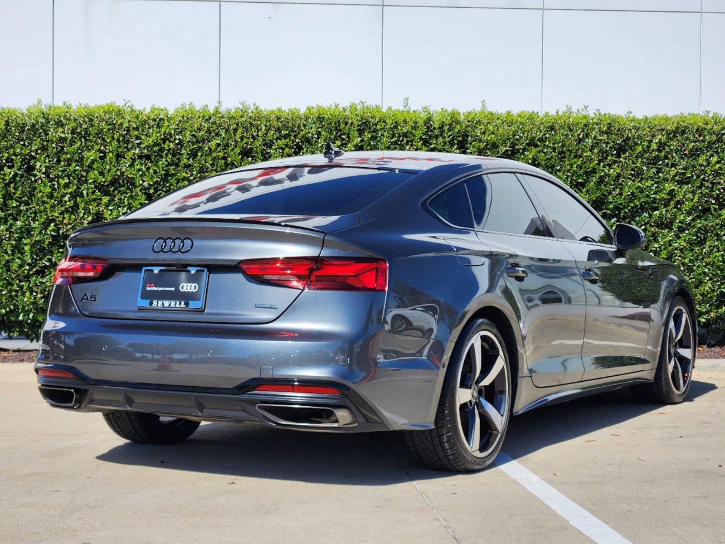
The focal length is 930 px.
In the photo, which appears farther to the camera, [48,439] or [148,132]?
[148,132]

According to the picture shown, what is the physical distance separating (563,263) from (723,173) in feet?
16.5

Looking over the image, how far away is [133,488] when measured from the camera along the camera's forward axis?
4.34 metres

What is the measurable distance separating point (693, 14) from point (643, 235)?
7.54 m

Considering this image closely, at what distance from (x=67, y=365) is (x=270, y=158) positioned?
502cm

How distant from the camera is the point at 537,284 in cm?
504

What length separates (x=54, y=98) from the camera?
11.8 m

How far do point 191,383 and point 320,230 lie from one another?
0.86 meters

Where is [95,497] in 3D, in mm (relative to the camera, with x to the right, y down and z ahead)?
(-1194, 1011, 4176)

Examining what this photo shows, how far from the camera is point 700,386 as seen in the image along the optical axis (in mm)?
8094

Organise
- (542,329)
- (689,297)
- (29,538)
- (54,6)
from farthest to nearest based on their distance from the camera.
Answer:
1. (54,6)
2. (689,297)
3. (542,329)
4. (29,538)

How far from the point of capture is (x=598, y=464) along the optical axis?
4.94 metres

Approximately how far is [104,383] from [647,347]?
3.87 meters

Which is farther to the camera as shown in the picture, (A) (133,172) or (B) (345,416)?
(A) (133,172)

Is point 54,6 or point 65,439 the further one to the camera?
point 54,6

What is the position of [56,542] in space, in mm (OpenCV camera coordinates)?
(-1152, 1020, 3510)

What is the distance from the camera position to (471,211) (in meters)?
4.88

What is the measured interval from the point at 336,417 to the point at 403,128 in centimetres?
556

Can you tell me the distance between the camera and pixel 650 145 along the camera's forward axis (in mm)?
9484

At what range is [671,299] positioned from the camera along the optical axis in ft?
22.5

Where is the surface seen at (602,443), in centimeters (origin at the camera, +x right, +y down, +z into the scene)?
(142, 102, 552)

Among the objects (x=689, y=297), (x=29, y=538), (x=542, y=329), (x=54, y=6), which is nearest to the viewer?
(x=29, y=538)

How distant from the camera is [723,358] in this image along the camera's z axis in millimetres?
9305
